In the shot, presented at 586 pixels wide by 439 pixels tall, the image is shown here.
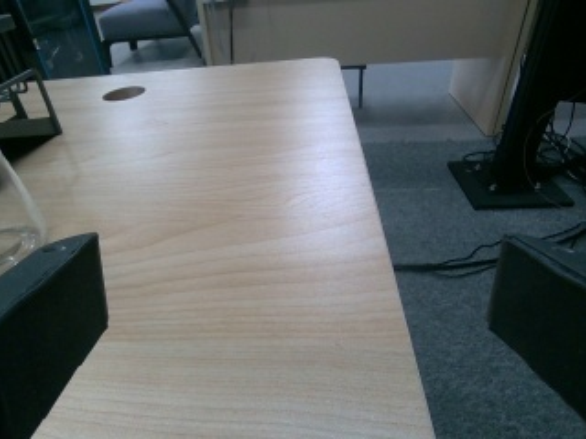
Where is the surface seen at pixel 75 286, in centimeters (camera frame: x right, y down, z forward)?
(-4.2, 1.3, 7.4)

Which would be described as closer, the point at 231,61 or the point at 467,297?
the point at 467,297

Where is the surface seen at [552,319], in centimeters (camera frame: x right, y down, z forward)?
(4.9, 1.9, 7.8)

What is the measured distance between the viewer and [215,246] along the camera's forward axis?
21.5 cm

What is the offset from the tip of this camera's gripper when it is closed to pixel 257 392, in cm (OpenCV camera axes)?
(-1.3, 5.7, 3.3)

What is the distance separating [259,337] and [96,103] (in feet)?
1.24

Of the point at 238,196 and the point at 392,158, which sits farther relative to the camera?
the point at 392,158

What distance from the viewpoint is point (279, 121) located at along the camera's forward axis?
346 mm

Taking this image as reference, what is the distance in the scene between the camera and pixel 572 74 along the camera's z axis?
1134mm

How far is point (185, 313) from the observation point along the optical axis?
0.581 ft

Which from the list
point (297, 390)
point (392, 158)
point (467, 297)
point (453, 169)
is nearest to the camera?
point (297, 390)

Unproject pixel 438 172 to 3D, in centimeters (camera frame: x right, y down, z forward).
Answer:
(53.3, -17.2, 151.0)

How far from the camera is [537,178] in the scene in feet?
4.48

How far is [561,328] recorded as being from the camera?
0.08 meters

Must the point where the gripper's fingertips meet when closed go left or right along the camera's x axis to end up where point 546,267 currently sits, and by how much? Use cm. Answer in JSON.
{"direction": "right", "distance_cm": 4.8}

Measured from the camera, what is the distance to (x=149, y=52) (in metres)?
3.40

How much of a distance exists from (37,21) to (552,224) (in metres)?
1.86

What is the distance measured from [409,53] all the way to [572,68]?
583 mm

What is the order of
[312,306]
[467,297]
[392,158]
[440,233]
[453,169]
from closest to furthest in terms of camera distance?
1. [312,306]
2. [467,297]
3. [440,233]
4. [453,169]
5. [392,158]

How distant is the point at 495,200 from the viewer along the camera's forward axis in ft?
4.33

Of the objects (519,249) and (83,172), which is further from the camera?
(83,172)

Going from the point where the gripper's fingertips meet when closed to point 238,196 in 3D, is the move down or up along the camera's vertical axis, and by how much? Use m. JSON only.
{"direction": "up", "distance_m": 0.021}

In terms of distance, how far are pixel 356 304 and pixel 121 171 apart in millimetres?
208

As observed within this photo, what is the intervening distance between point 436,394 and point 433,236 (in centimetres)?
51.2

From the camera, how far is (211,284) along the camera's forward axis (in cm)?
19.1

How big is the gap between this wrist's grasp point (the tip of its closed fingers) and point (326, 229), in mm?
110
